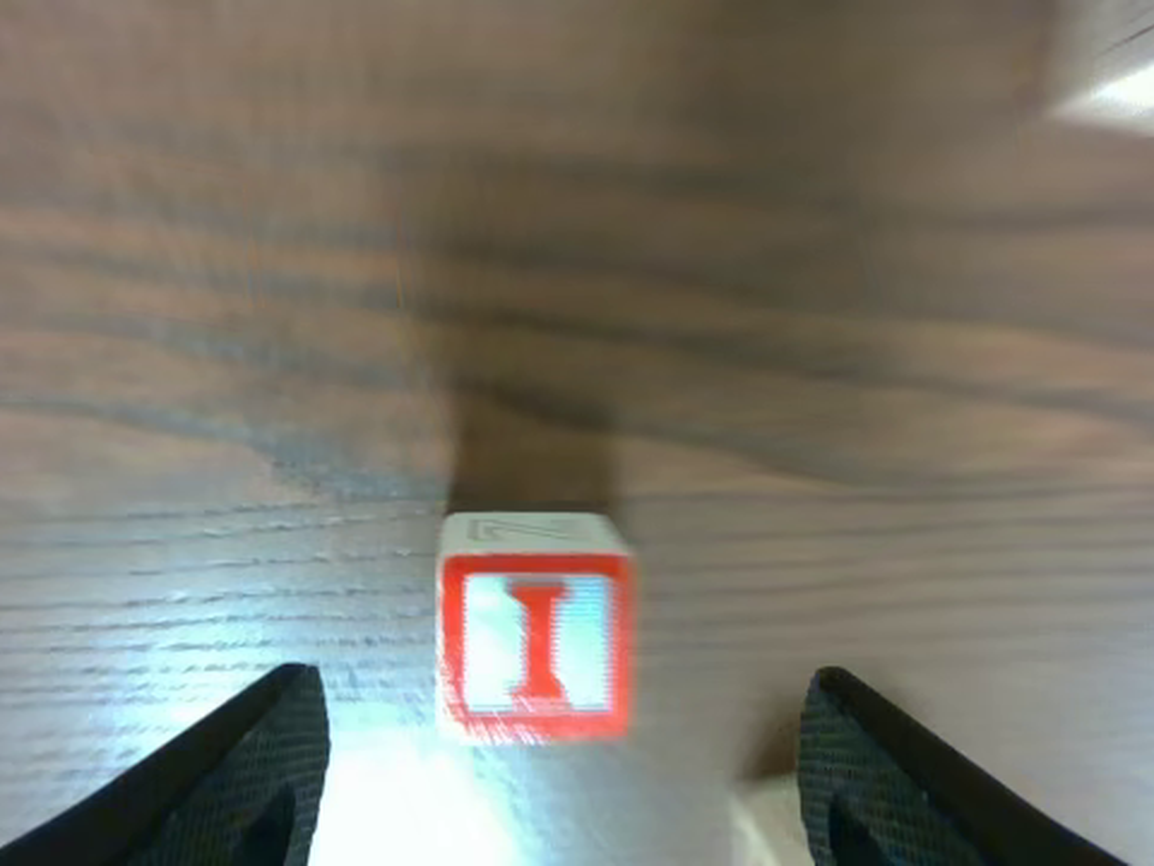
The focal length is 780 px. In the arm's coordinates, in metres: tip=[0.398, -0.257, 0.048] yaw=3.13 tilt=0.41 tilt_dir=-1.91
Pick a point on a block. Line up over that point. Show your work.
Block: pixel (537, 573)
Going straight down, the gripper lands at: (527, 639)
Error right in the image ≈ 0.001 m
Error up in the image ≈ 0.011 m
Image right, in the arm's axes = (cos(yaw), sin(yaw)) = (cos(3.13), sin(3.13)) = (-1.000, 0.012)
Image up, in the arm's axes = (-sin(yaw), cos(yaw)) = (-0.012, -1.000)
Move = error right × image right + error up × image up = 0.001 × (-1.000, 0.012) + 0.011 × (-0.012, -1.000) = (-0.001, -0.011) m
New position = tip + move = (0.398, -0.257) + (-0.001, -0.011) = (0.397, -0.268) m
Distance to move = √((-0.001)² + (-0.011)²) = 0.011 m
Lined up before the move (within 0.02 m)? 0.011 < 0.02, so yes
